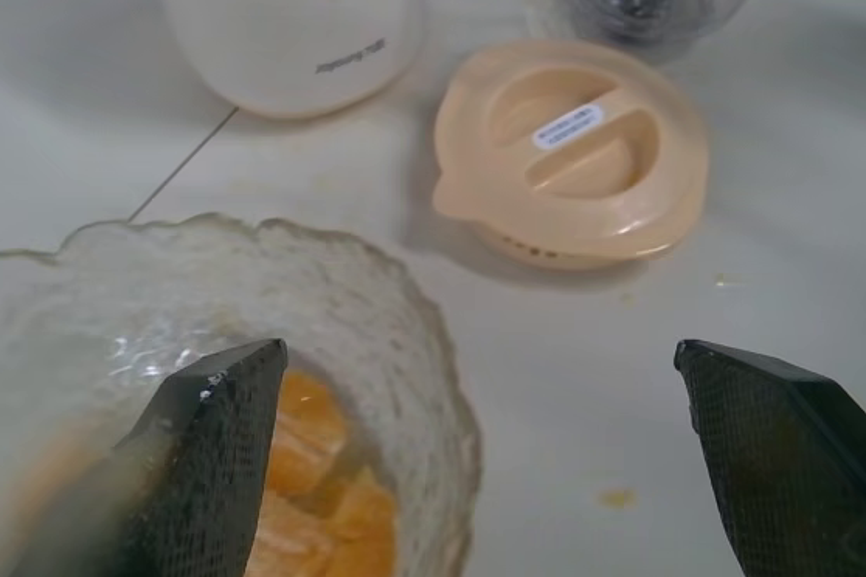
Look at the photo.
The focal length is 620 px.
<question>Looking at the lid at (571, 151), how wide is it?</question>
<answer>5.0 inches.</answer>
